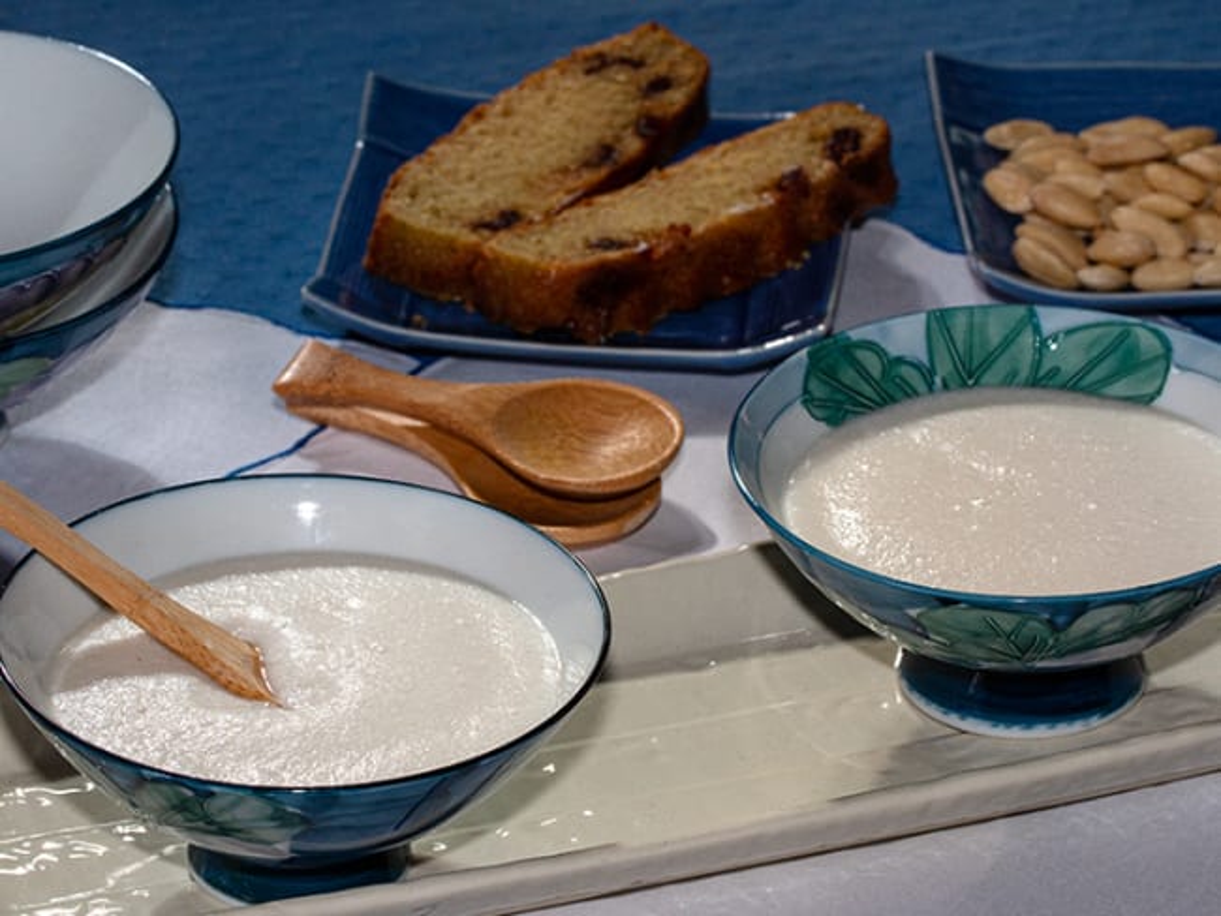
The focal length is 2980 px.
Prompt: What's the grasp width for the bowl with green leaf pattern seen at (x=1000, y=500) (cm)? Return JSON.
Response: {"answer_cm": 11.3}

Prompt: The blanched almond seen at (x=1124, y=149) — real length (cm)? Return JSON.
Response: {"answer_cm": 2.3}

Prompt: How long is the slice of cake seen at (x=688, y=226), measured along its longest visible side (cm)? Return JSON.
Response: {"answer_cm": 12.3}

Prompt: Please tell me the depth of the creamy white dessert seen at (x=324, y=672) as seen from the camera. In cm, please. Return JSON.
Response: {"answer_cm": 61.1}

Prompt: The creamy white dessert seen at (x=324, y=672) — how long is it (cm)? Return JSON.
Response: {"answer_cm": 10.4}

